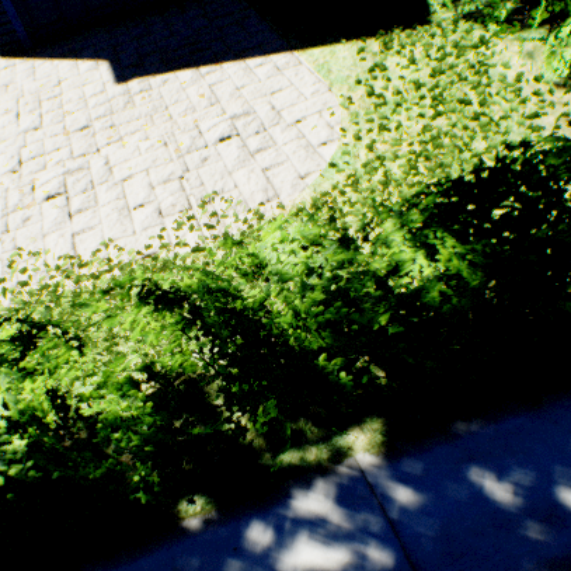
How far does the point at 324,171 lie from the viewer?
5800 millimetres

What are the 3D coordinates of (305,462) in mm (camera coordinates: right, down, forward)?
(136, 1351, 3330)

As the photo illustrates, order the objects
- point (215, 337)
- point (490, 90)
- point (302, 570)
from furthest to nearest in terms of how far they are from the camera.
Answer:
point (490, 90) → point (302, 570) → point (215, 337)

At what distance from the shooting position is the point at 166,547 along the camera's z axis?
2.96 m

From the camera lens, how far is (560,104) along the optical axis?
6261 mm

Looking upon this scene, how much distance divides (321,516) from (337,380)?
1.08 metres

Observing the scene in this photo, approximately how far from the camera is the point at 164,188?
5.85 meters

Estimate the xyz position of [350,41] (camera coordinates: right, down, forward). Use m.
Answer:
(0.96, -3.89, 7.95)

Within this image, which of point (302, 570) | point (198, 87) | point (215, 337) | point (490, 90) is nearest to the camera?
point (215, 337)

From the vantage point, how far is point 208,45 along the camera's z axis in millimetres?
8451

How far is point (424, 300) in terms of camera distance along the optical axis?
254cm

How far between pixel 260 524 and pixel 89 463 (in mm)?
1360

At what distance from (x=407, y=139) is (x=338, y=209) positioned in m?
1.52

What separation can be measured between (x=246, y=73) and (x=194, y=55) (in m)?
1.33

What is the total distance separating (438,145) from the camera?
591cm

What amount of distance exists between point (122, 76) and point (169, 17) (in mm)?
2306

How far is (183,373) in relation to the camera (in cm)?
398

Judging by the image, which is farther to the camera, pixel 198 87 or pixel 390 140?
pixel 198 87

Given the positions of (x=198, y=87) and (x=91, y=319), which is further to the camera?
(x=198, y=87)

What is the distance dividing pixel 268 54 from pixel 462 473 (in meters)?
7.18

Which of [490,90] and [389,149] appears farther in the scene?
[490,90]

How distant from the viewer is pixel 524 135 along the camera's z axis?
19.4 feet

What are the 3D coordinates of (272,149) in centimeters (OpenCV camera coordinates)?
(-22, -176, 620)
